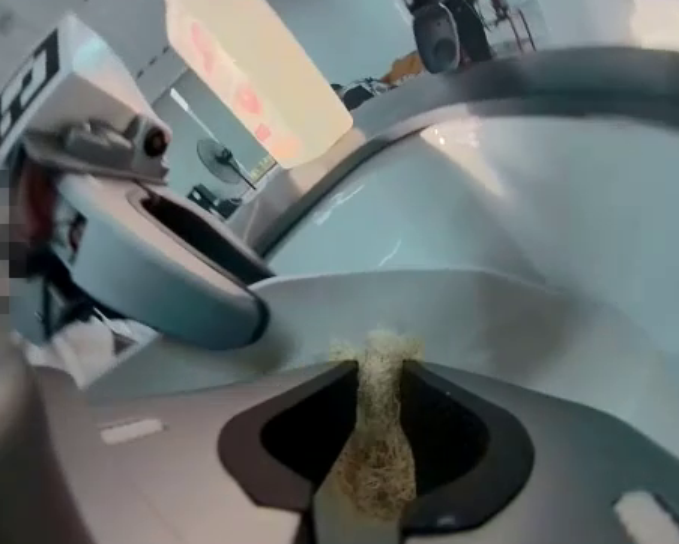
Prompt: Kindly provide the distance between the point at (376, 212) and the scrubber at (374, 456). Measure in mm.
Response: ~143 mm

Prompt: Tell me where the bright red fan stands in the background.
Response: The fan in the background is dark, not bright red, and it stands toward the upper left of the picture.

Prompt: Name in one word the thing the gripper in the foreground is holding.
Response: Loofah

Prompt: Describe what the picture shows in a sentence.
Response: A wrist camera view shows dark gripper jaws pinching a tan fibrous item in front of a glossy white curved surface, with another robotic gripper at the left and a room in the background.

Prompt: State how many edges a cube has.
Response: A cube has twelve edges.

